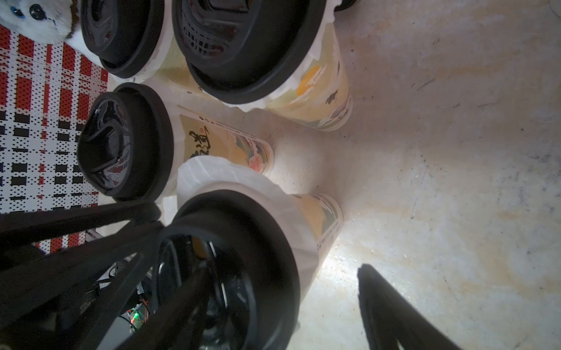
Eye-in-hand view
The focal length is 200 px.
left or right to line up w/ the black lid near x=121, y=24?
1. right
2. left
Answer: 2.
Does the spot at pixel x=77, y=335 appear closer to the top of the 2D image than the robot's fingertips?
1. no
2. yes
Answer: 1.
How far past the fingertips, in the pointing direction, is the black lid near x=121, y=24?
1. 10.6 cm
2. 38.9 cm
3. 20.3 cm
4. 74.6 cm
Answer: 1.
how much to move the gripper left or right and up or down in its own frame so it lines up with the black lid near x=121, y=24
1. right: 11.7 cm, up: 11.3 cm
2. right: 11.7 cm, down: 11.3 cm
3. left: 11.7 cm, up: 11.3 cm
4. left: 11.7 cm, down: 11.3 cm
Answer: 3.
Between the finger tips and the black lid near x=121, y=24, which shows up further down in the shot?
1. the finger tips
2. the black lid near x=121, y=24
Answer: 1.
